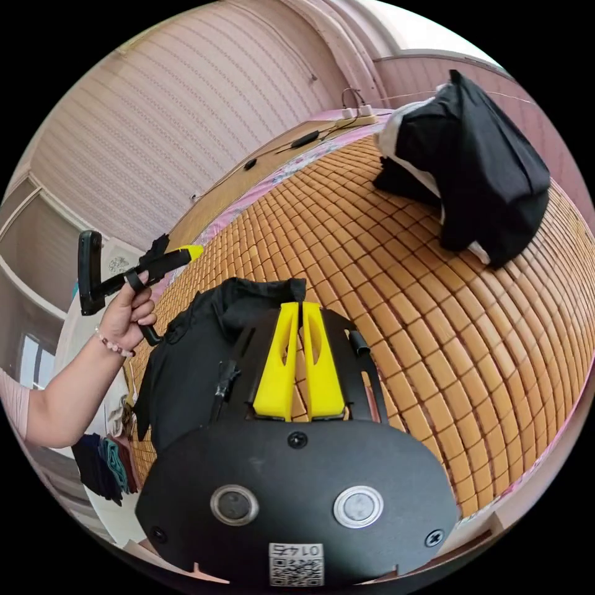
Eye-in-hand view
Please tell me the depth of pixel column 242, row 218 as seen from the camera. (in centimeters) 64.1 cm
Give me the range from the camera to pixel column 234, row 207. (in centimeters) 75.3 cm
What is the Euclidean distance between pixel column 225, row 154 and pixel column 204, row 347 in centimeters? 193.9 cm
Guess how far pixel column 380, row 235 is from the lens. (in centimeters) 29.9 cm
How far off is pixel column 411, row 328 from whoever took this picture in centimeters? 21.7 cm
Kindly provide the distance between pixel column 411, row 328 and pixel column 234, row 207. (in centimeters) 88.1 cm
